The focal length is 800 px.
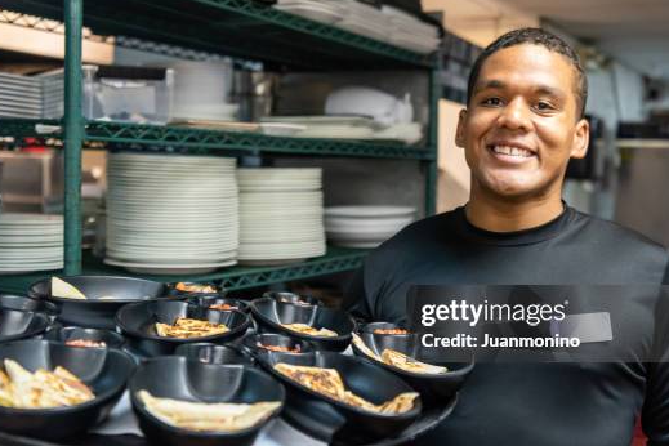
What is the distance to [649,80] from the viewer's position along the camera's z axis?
9.85 metres

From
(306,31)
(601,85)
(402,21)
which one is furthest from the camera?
(601,85)

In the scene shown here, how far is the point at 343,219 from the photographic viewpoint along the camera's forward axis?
9.06 ft

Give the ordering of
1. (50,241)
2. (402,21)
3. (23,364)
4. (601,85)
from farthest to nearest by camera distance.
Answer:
(601,85)
(402,21)
(50,241)
(23,364)

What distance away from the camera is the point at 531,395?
1.37m

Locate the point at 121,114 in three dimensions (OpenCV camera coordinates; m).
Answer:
(-0.48, -0.25, 1.83)

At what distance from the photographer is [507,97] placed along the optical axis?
4.65 feet

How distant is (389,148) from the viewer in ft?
8.86

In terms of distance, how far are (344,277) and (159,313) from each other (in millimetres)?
1894

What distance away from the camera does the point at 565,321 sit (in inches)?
54.0

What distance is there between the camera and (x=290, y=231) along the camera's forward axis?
230 centimetres

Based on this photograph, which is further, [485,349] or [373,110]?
[373,110]

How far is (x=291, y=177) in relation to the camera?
235cm

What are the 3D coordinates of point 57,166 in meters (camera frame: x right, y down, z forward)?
(-1.65, -0.33, 4.79)

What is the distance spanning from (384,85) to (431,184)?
1.38 ft

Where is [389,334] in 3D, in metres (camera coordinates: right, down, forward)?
(0.08, 0.17, 1.20)

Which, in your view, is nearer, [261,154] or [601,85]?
[261,154]

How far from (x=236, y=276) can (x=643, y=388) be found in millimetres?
1018

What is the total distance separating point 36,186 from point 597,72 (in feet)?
16.6

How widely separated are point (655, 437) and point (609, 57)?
6798 mm

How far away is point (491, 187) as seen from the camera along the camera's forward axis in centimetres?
142

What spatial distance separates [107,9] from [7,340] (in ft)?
4.55

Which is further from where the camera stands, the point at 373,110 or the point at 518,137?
the point at 373,110
